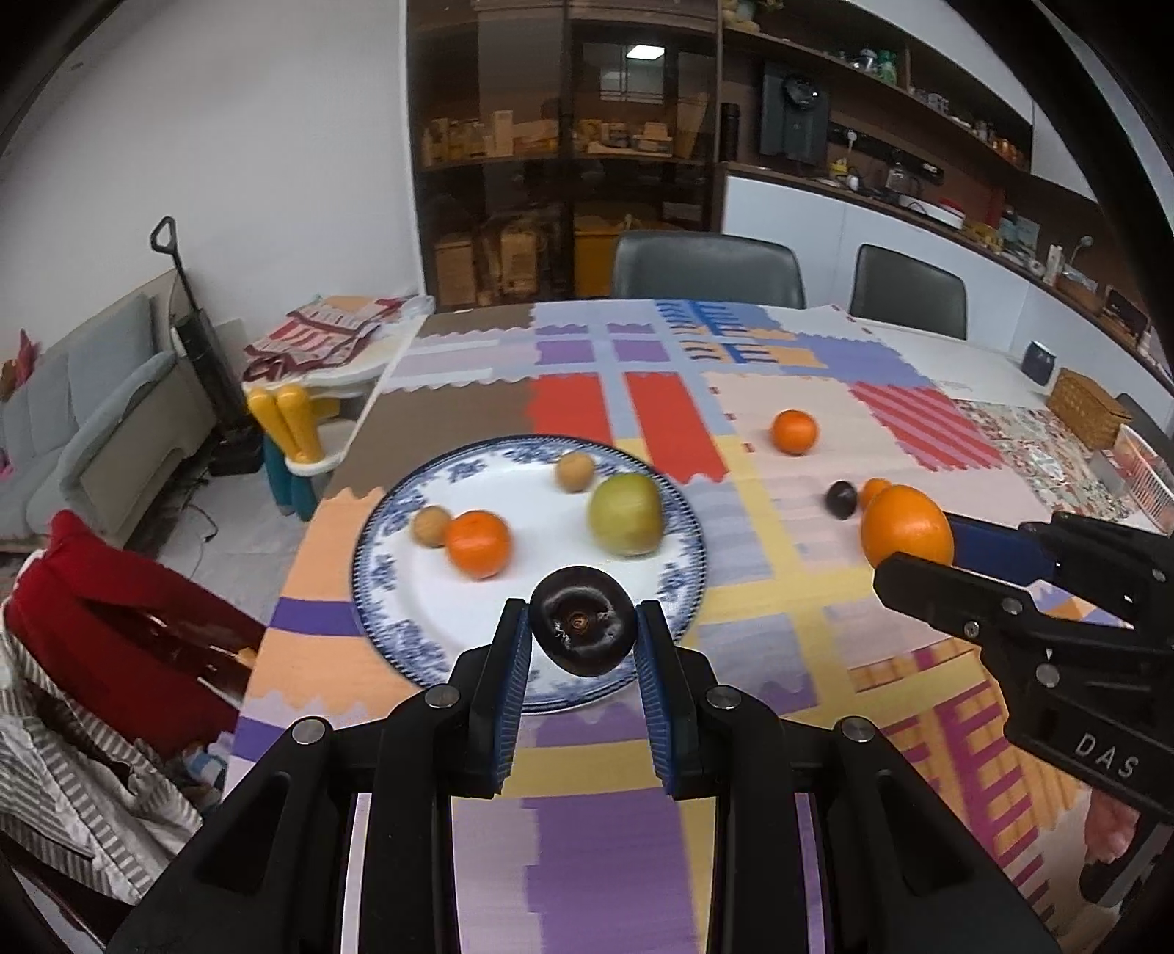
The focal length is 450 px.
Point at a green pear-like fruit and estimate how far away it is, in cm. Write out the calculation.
Position in the image: (626, 514)
Edges: (619, 473), (631, 557)
Size in pixels = sqrt((631 - 619)^2 + (557 - 473)^2) = 85 px
True size ≈ 4.9 cm
Depth = focal length * true size / size in pixels = 450 * 4.9 / 85 = 25.9 cm
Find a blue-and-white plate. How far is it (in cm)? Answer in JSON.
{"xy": [388, 529], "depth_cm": 27.8}
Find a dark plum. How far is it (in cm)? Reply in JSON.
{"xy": [582, 629], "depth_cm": 11.0}
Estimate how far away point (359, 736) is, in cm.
6.9
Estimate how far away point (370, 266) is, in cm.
132.8
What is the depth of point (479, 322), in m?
0.582
